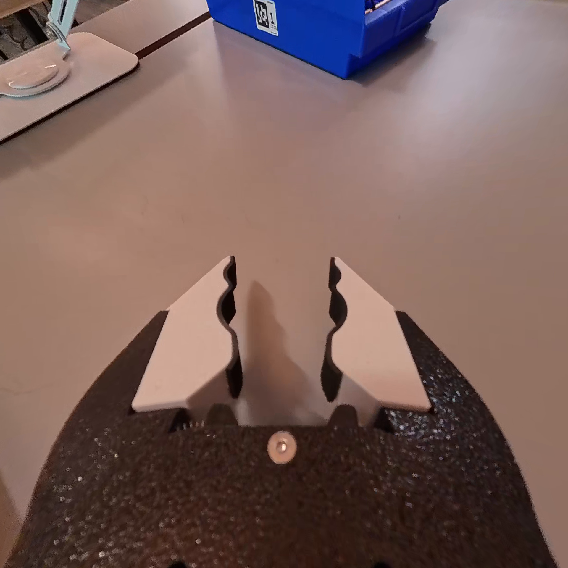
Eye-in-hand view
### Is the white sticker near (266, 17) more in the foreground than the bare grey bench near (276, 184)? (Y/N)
N

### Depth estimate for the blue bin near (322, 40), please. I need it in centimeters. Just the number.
26.5

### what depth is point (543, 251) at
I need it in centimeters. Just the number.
17.6

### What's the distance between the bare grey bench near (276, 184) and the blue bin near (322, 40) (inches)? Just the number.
7.6

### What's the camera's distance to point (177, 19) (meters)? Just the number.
0.373

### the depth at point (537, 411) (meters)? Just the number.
0.135

